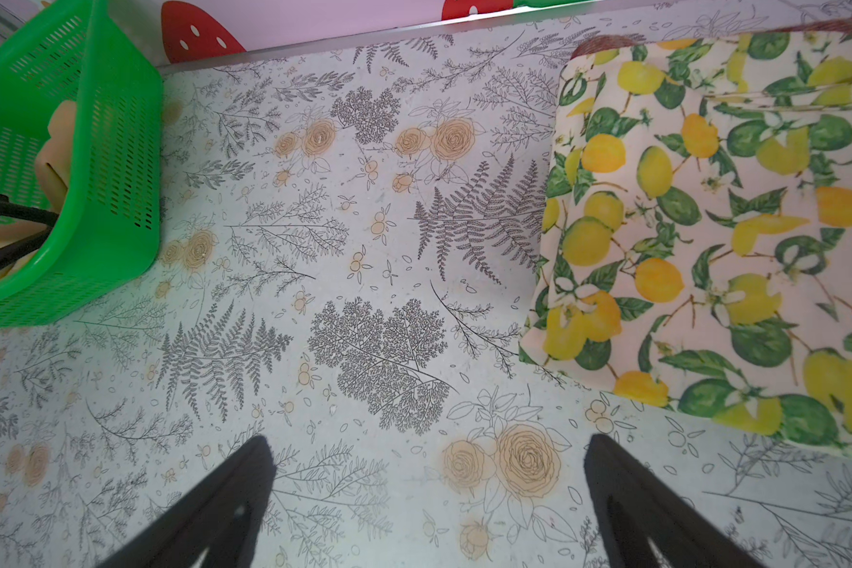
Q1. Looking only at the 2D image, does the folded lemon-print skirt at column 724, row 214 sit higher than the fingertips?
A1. Yes

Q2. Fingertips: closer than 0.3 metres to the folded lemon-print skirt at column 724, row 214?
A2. Yes

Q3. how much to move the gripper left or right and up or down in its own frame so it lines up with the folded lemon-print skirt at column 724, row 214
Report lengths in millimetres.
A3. right 150, up 38

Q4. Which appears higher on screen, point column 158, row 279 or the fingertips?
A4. Point column 158, row 279

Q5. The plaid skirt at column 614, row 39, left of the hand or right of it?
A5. right

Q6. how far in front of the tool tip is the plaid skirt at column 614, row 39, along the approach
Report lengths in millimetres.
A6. 203

